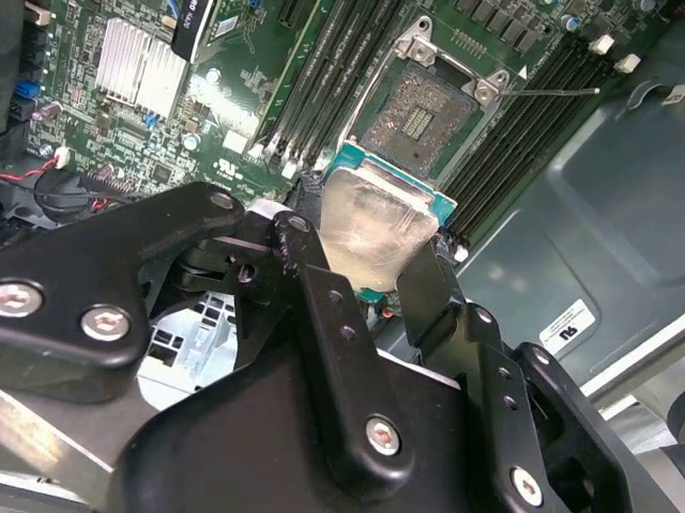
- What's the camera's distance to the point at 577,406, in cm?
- I'd estimate 9.8 centimeters.
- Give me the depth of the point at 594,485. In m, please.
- About 0.085 meters from the camera.
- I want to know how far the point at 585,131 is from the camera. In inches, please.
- Looks like 10.3 inches.
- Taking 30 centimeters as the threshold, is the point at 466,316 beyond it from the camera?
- No.
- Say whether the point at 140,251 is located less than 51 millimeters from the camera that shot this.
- No.
